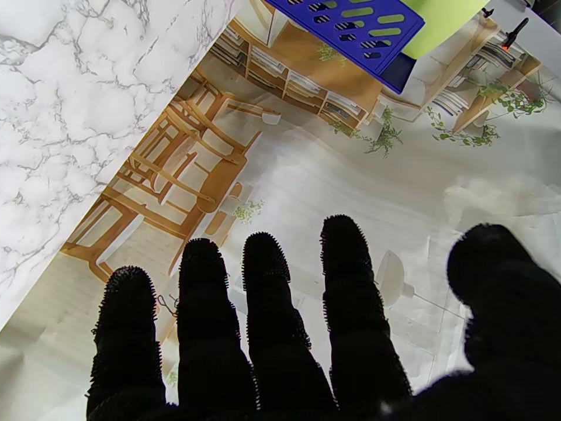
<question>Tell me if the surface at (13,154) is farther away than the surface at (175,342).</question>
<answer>No.</answer>
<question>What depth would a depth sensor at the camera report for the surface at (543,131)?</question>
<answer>About 104.2 cm.</answer>
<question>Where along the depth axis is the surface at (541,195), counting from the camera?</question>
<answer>About 92.9 cm.</answer>
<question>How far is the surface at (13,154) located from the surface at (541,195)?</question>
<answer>About 120.6 cm.</answer>
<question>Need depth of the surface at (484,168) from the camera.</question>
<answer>About 92.7 cm.</answer>
